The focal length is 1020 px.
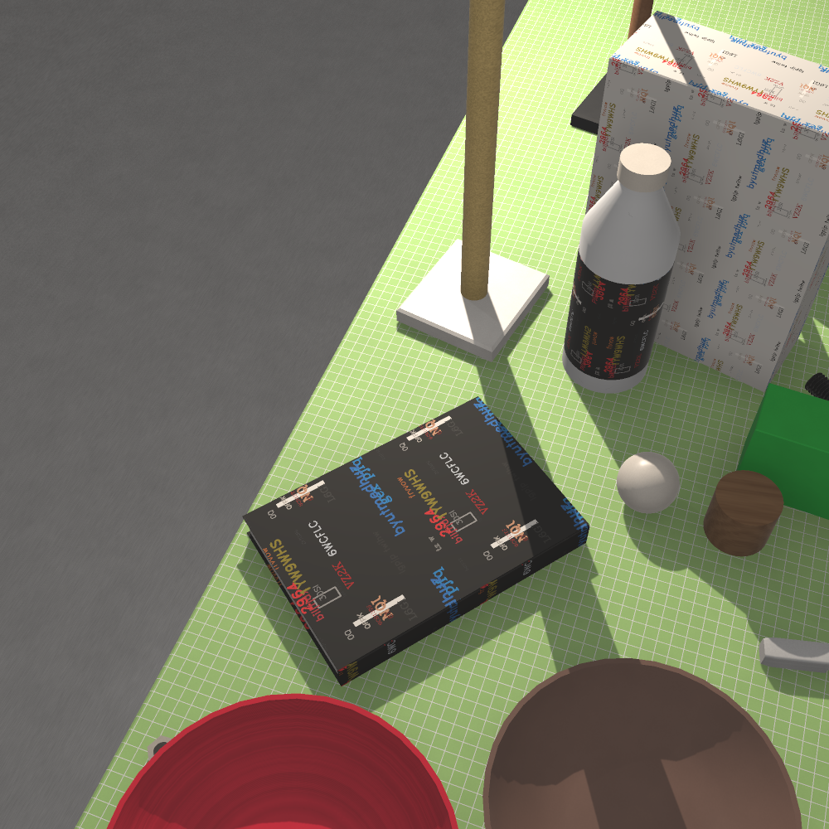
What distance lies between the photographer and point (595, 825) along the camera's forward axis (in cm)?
54.4

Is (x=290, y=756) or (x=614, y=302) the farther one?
(x=614, y=302)

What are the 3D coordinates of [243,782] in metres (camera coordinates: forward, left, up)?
(0.555, 0.093, -0.200)

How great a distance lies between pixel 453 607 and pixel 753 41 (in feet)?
2.287

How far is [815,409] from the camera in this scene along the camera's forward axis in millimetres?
638

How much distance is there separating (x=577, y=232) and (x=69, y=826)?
95.2cm

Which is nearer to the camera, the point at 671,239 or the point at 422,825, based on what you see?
the point at 422,825

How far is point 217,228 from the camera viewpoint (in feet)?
6.287

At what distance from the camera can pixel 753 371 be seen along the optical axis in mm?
721

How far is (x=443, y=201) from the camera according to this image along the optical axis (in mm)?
863

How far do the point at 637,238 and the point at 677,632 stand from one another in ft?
0.790

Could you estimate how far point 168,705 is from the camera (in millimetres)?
592

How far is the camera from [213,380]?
1686 mm

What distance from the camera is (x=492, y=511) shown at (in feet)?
2.119

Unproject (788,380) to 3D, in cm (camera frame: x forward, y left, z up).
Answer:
(73.7, -27.0, 2.5)

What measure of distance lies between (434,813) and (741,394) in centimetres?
37.5

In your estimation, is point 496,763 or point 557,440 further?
point 557,440
